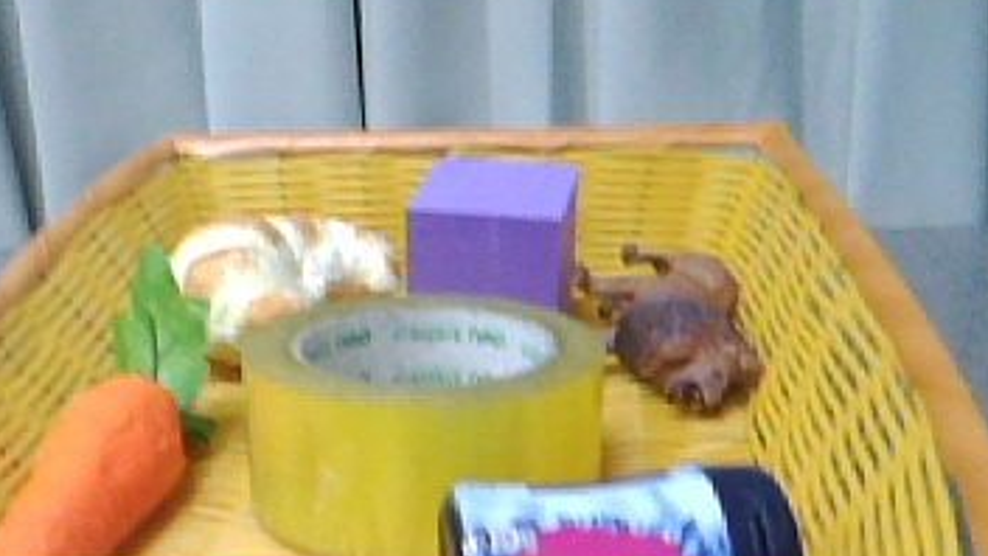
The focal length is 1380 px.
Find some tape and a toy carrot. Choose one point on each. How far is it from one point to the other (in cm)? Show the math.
Tape: at (385, 402), depth ≈ 37.2 cm
Toy carrot: at (110, 459), depth ≈ 40.2 cm
Gap in the image plane ≈ 8.2 cm
Depth gap = 40.2 - 37.2 = 3.0 cm
Total distance = √(gap in the image plane² + depth gap²) = √(8.2² + 3.0²) = 8.7 cm
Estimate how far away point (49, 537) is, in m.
0.365
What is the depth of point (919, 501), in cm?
31.3
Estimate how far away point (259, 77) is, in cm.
75.8
